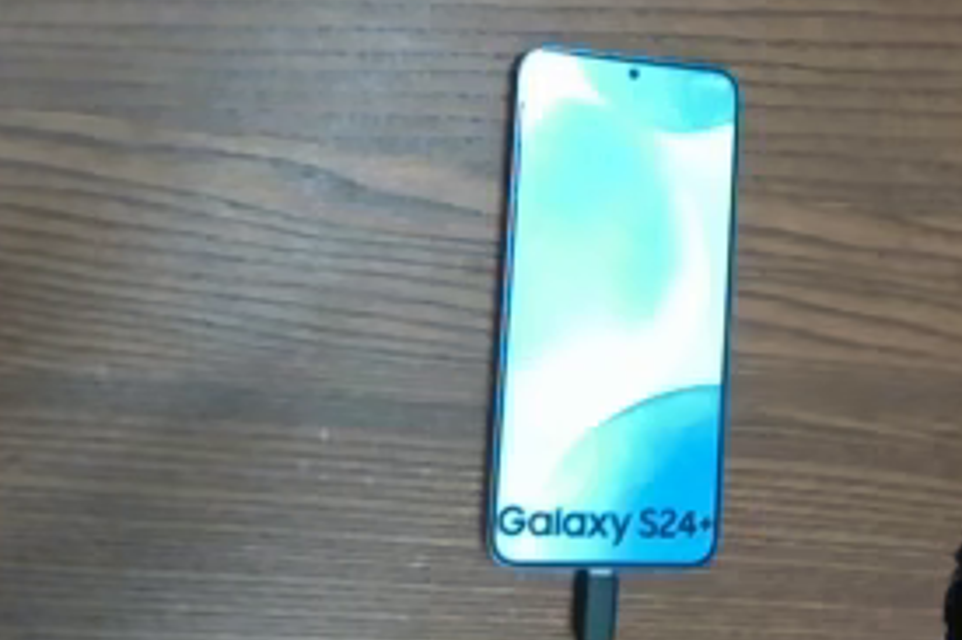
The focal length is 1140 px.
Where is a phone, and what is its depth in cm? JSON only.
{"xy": [606, 480], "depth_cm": 34.7}
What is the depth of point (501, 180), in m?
0.35
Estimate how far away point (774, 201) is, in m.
0.38
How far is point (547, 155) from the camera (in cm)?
35.0
